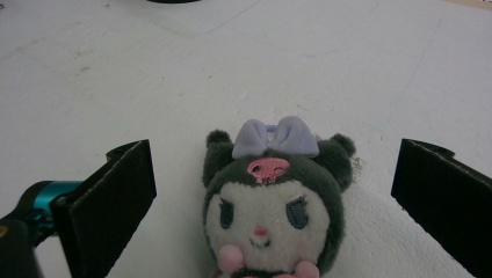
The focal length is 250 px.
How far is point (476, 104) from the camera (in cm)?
19.7
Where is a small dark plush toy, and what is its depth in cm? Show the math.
Position in the image: (277, 180)
Edges: (205, 197), (340, 197)
Size in the image = 340 - 205 = 135 px
Physical size ~ 5.8 cm
Depth = focal length * physical size / size in the image = 250 * 5.8 / 135 = 10.7 cm
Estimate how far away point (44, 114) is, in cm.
20.9
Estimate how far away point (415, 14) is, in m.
0.290
